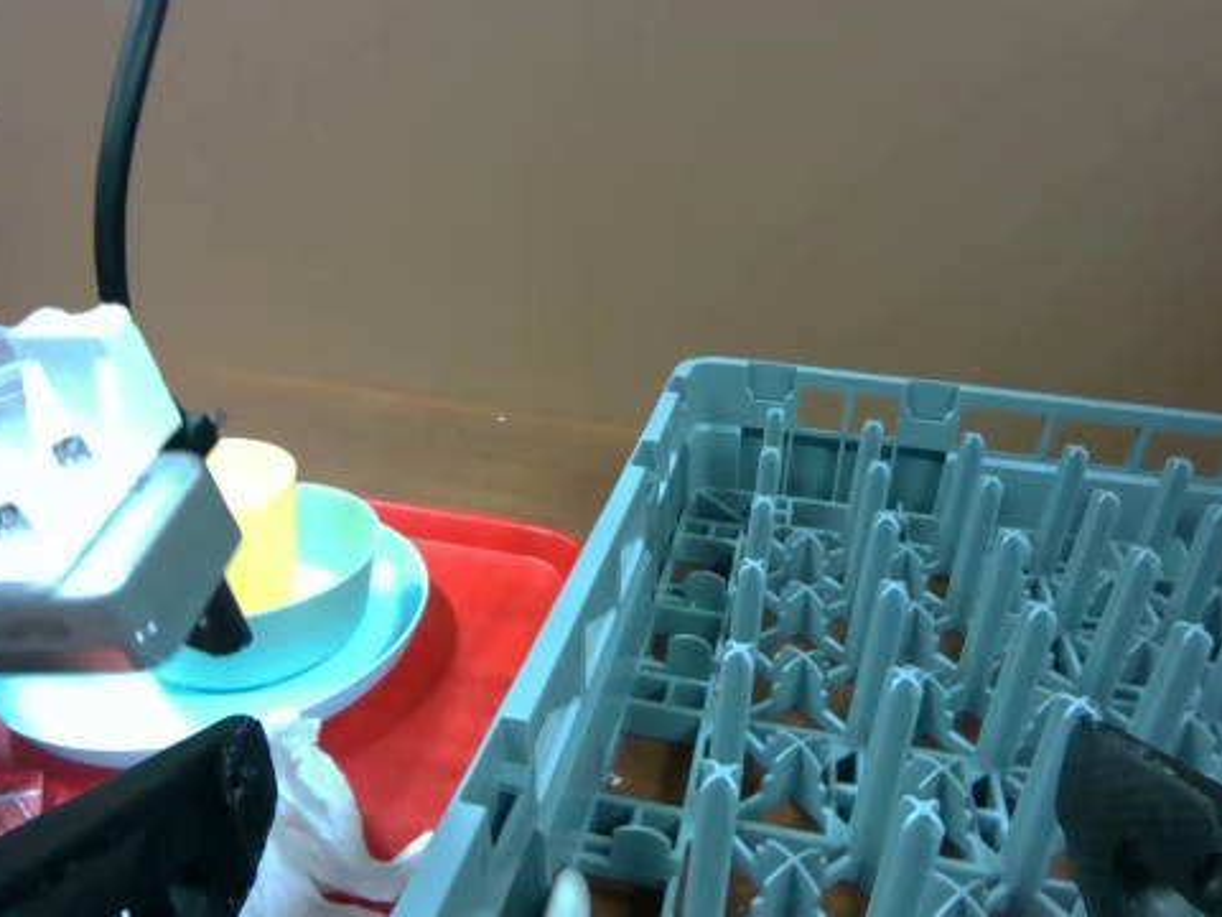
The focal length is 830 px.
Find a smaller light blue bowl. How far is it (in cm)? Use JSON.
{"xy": [299, 632], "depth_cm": 33.7}
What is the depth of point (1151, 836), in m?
0.078
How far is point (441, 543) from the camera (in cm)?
47.2
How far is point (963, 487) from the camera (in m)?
0.473
